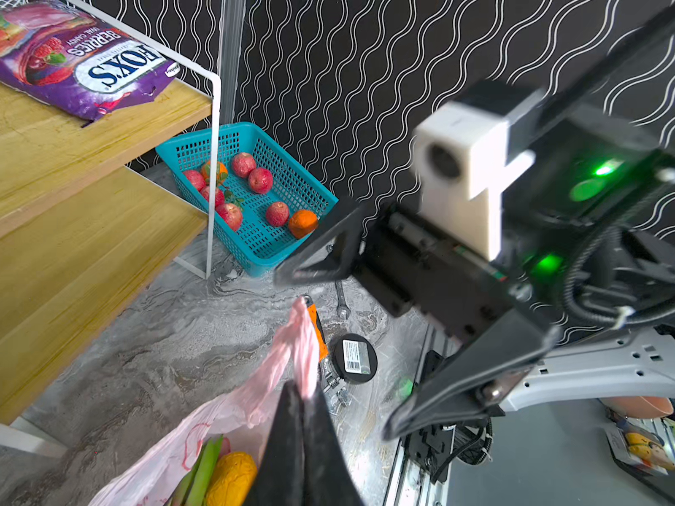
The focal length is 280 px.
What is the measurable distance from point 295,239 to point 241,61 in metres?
0.449

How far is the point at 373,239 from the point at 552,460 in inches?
25.07

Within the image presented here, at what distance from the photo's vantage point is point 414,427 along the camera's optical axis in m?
0.141

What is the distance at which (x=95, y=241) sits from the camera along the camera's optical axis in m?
0.316

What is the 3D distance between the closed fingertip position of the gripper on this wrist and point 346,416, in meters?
0.442

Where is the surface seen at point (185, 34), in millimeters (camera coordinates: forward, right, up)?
(545, -324, 435)

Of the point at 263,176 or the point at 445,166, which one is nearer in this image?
the point at 445,166

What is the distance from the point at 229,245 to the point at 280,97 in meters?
0.382

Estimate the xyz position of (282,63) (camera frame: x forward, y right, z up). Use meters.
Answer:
(0.629, -0.131, 0.417)

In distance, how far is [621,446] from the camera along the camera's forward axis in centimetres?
64.2

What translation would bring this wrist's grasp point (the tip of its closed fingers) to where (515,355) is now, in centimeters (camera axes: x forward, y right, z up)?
(4.4, 9.1, 0.3)

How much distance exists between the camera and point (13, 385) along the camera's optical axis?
0.222 metres

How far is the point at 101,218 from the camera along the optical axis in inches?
13.18

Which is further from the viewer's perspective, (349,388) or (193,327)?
(349,388)

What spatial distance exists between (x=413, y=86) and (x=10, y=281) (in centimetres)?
64.6

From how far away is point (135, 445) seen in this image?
35.5 centimetres

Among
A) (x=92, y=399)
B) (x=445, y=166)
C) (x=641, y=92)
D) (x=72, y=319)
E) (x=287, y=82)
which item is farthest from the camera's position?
(x=287, y=82)

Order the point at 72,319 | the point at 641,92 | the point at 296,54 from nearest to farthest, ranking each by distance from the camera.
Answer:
the point at 72,319 → the point at 641,92 → the point at 296,54

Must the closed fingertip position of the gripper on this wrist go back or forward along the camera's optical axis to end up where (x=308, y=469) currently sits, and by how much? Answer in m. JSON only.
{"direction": "back", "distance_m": 0.034}

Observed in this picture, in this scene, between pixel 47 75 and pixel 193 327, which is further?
pixel 193 327

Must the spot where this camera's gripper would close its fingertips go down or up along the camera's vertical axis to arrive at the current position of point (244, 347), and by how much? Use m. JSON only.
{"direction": "down", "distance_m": 0.105}

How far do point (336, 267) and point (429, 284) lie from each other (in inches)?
2.75

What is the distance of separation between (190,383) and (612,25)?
754mm

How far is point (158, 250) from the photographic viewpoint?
342mm

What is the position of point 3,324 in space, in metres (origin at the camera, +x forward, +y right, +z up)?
(0.239, -0.320, -0.065)

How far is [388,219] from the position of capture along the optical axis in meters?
0.209

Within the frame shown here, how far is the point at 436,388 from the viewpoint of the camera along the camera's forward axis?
138 millimetres
